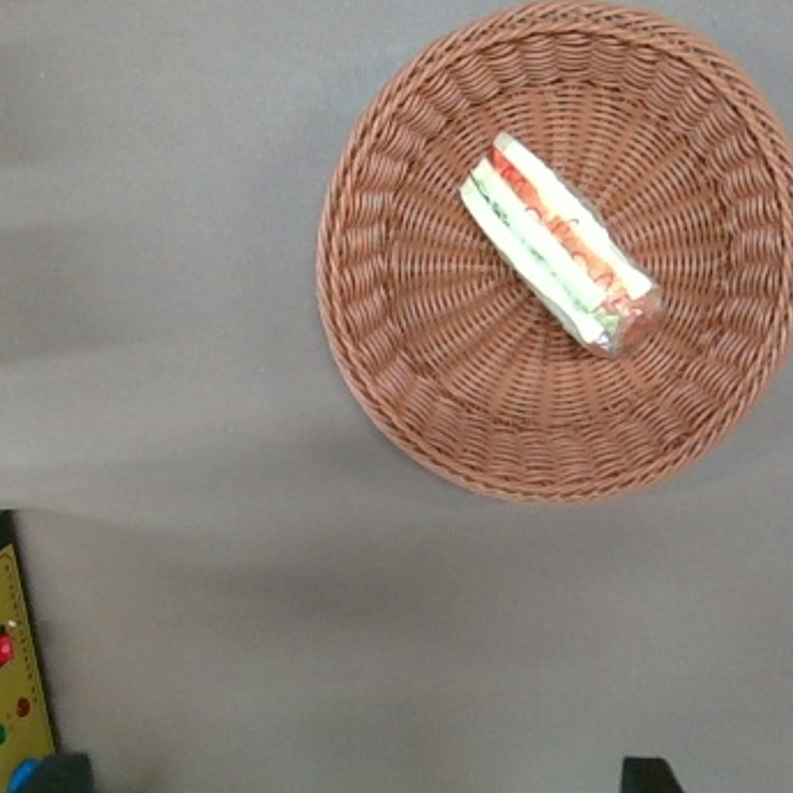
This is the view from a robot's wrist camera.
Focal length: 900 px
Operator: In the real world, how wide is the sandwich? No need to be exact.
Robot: about 5 cm
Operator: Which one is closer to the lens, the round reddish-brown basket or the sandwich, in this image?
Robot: the sandwich
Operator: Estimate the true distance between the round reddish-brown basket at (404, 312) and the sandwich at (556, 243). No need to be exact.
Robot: about 13 cm
